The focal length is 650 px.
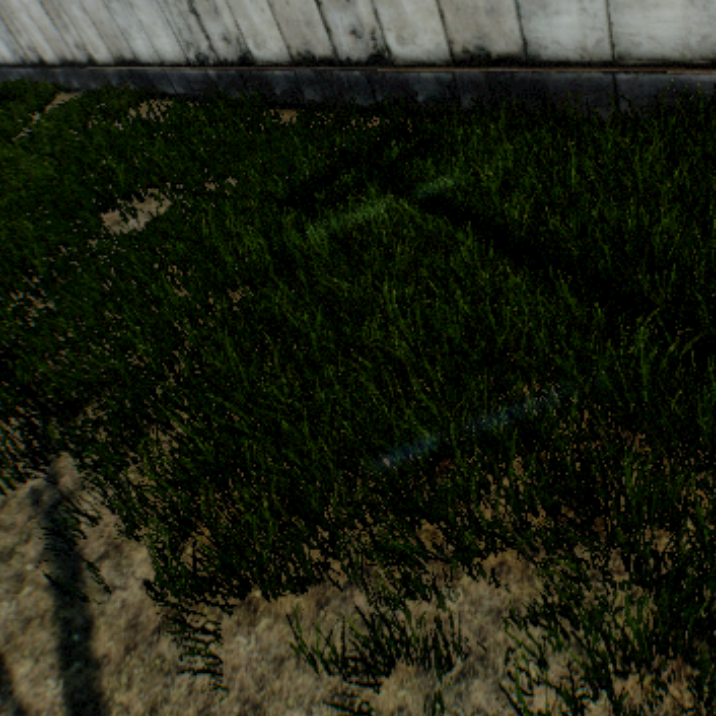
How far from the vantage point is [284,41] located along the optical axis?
10.8 meters

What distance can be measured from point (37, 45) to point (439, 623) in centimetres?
2087

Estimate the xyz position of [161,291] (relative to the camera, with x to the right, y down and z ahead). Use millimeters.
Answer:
(-2345, -858, 8138)

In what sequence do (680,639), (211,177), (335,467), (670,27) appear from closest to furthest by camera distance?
(680,639) < (335,467) < (670,27) < (211,177)

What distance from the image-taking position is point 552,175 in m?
6.30

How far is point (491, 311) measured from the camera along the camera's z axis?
5.17m

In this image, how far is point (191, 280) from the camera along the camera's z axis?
7.95 m

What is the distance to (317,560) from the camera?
4.78 m

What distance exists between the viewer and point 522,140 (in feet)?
23.7

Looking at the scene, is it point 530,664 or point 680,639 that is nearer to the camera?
point 680,639

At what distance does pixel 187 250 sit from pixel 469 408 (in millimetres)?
4960

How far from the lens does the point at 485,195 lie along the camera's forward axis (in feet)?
21.2

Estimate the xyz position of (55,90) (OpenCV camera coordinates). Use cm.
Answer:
(-888, -805, 1966)

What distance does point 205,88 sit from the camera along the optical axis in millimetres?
13054

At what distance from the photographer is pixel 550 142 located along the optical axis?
7.42m

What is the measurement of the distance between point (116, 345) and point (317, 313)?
249 centimetres

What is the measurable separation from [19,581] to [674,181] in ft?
21.8

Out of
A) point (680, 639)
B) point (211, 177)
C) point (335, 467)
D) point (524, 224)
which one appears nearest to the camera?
point (680, 639)

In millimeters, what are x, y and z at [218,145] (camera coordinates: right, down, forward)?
(-2287, -3596, 10835)

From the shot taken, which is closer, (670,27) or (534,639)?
(534,639)

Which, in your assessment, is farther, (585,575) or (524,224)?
(524,224)

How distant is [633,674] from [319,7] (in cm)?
957

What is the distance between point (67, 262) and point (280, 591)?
7296mm
